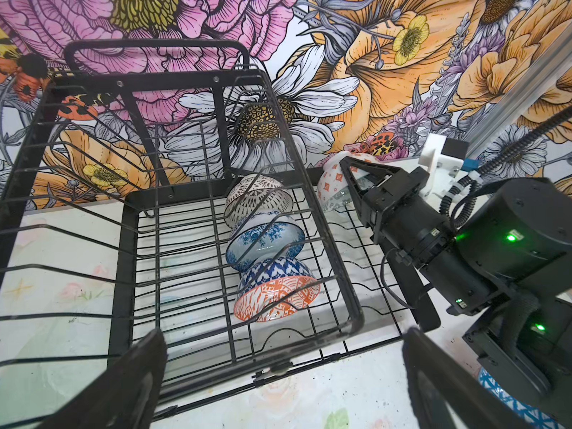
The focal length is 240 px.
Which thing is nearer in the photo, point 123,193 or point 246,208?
point 246,208

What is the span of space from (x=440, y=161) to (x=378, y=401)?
0.309 meters

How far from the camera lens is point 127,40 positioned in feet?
0.752

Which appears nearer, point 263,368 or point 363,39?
point 263,368

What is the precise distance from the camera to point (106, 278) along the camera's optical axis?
1.220 ft

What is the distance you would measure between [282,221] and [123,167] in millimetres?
298

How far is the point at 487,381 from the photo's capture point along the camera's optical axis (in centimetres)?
34.2

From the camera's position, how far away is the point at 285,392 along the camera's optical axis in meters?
0.330

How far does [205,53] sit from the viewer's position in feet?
1.005

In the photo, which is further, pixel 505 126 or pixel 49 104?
pixel 505 126

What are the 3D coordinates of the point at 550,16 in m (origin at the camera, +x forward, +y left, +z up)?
(0.404, -0.456, 0.318)

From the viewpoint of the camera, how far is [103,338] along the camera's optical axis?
1.096ft

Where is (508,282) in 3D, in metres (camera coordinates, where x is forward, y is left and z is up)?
(0.189, -0.173, -0.050)

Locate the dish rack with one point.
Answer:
[159, 79]

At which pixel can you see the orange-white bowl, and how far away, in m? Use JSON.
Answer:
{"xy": [328, 188], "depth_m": 0.342}

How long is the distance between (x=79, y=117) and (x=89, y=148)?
0.181 ft

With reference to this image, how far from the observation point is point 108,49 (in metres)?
0.276

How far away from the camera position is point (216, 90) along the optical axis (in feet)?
0.905

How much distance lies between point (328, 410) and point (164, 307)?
26.4cm
